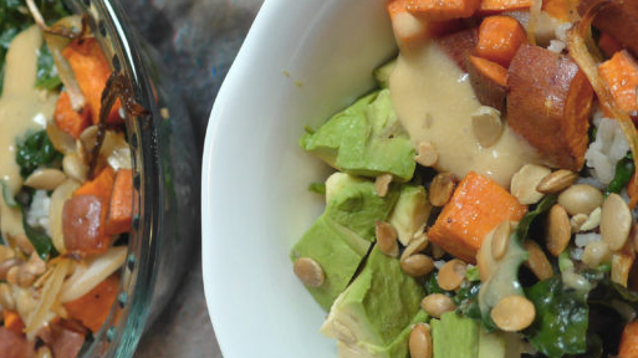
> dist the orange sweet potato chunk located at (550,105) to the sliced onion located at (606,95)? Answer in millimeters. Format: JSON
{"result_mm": 13}
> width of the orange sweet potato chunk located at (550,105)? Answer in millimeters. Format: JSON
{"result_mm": 22}
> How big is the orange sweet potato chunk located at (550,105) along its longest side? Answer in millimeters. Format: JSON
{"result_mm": 32}
